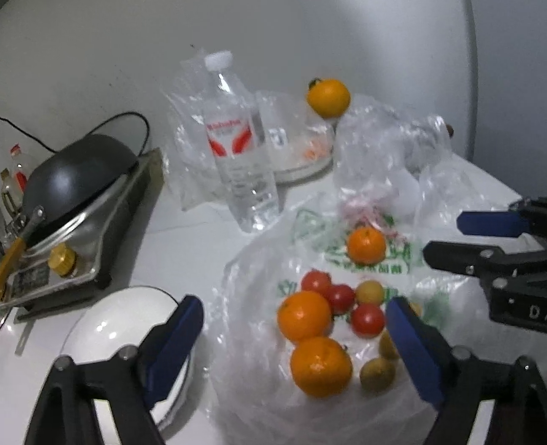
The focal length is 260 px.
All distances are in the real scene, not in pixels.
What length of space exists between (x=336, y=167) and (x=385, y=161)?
59 mm

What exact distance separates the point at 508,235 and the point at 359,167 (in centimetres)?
18.4

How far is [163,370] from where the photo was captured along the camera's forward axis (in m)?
0.069

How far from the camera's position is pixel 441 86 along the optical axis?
59.4 centimetres

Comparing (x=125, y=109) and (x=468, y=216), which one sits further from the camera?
(x=125, y=109)

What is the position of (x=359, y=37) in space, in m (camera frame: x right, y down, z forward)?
(0.208, -0.477, 0.513)

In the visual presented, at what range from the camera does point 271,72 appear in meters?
0.547

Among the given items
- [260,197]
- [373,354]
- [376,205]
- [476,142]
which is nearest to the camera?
[373,354]

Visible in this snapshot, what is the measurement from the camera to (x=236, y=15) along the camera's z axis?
45.7cm

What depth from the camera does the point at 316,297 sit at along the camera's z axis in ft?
0.634

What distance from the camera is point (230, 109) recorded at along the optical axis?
257 millimetres

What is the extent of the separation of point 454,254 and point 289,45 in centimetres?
59.8

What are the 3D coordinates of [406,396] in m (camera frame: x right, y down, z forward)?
(0.094, 0.126, 0.138)

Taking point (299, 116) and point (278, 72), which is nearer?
point (299, 116)

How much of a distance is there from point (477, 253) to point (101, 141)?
583mm

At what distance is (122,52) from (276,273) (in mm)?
632

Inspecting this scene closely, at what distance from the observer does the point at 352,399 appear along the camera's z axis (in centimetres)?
14.8

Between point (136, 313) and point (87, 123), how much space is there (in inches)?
22.72

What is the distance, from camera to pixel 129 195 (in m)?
0.411

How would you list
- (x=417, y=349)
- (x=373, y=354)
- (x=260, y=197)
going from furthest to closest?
(x=260, y=197)
(x=373, y=354)
(x=417, y=349)

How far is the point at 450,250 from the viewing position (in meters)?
0.124

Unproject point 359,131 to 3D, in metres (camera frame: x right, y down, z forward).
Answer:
(0.097, -0.104, 0.271)

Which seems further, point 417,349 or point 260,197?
point 260,197
